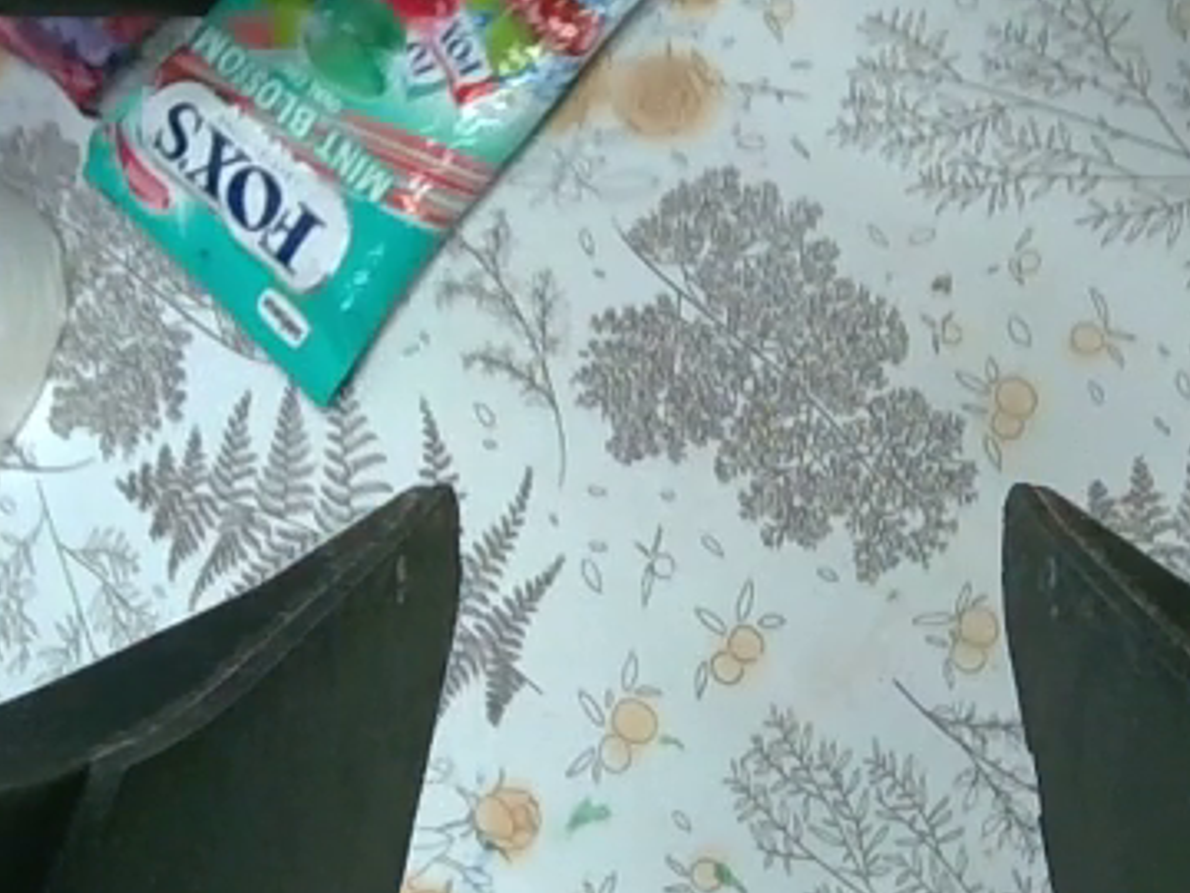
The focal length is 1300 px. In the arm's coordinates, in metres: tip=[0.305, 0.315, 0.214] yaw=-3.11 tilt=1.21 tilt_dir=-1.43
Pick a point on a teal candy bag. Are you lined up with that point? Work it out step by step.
Teal candy bag: pixel (335, 117)
Spot straight below the gripper: (960, 659)
Gap right in the image: about -0.182 m
Gap up in the image: about 0.169 m
Image right, in the arm's axes = (cos(yaw), sin(yaw)) = (cos(-3.11), sin(-3.11)) = (-1.000, -0.032)
Image up, in the arm's axes = (-sin(yaw), cos(yaw)) = (0.032, -1.000)
Move = gap right * image right + gap up * image up = -0.182 * (-1.000, -0.032) + 0.169 * (0.032, -1.000) = (0.187, -0.163) m
Goal = tip + move = (0.305, 0.315) + (0.187, -0.163) = (0.492, 0.152) m
Distance to move = sqrt(0.187^2 + (-0.163)^2) = 0.248 m
Lined up (within 0.02 m)? 0.248 >= 0.02, so no
